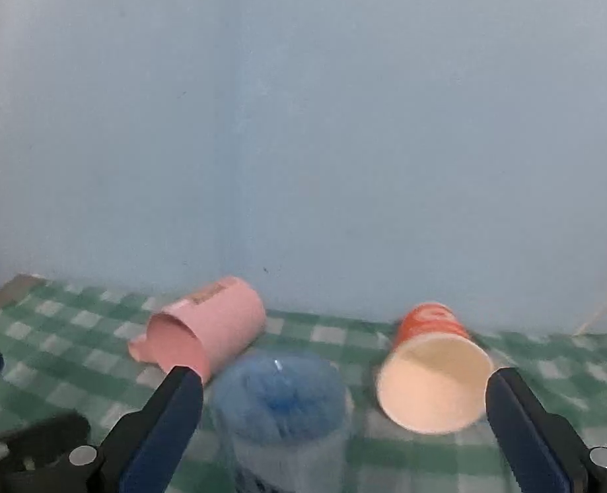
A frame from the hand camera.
The distance from the camera to the point at x=235, y=13 is 36.7 centimeters.
Along the optical axis, the point at x=195, y=295 is offset behind the point at x=307, y=418 by 17.4 centimeters.
The point at x=443, y=164 appears at a camera distance of 38.0 centimeters.
From the look of it, the point at x=253, y=346 is 39.9 centimeters from the camera.
The point at x=85, y=162 has a depth from the camera of 45.8 centimeters.
